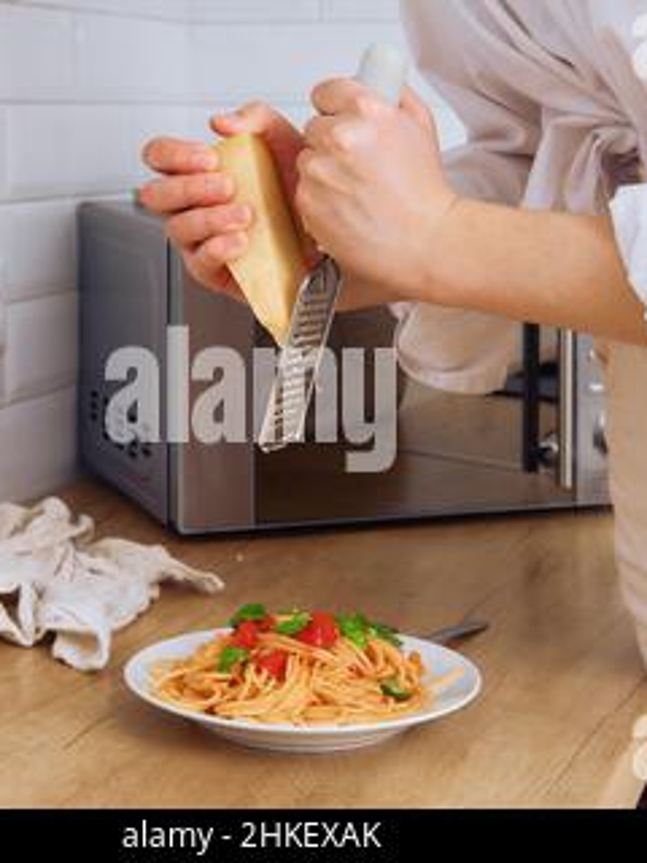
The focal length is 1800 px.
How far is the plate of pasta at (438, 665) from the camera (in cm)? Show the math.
Edge pixels: (121, 676), (482, 690)
Actual size: about 20.7 cm
Size in the image = sqrt((482 - 121)^2 + (690 - 676)^2) = 361 px
Depth = focal length * actual size / size in the image = 1800 * 20.7 / 361 = 103.2 cm
